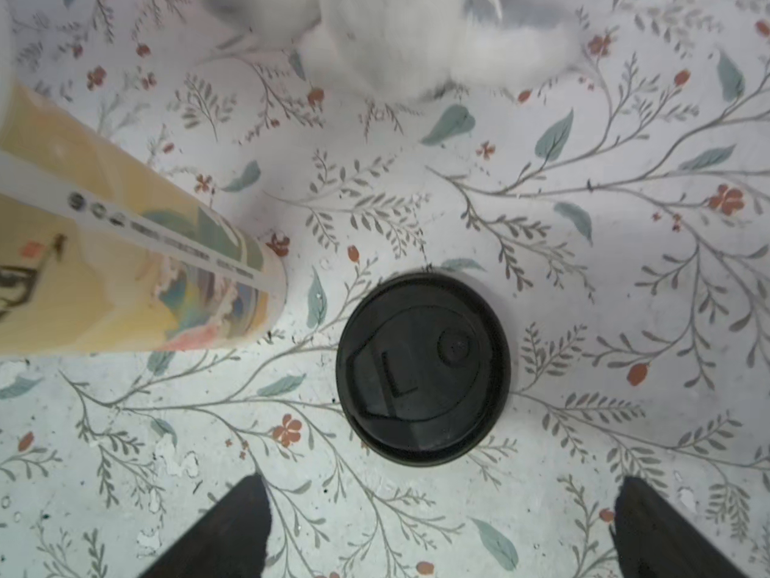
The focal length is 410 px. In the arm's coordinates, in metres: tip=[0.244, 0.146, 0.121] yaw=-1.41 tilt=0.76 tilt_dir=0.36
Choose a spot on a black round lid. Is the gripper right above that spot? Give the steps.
Black round lid: pixel (424, 370)
Where the gripper would land: (486, 446)
Gap right in the image ≈ -0.027 m
Gap up in the image ≈ 0.033 m
Image right, in the arm's axes = (cos(yaw), sin(yaw)) = (cos(-1.41), sin(-1.41)) = (0.160, -0.987)
Image up, in the arm's axes = (-sin(yaw), cos(yaw)) = (0.987, 0.160)
Move = gap right × image right + gap up × image up = -0.027 × (0.160, -0.987) + 0.033 × (0.987, 0.160) = (0.028, 0.032) m
Target = tip + move = (0.244, 0.146) + (0.028, 0.032) = (0.272, 0.178) m
Distance to move = √(0.028² + 0.032²) = 0.043 m
Lined up (within 0.02 m)? 0.043 ≥ 0.02, so no
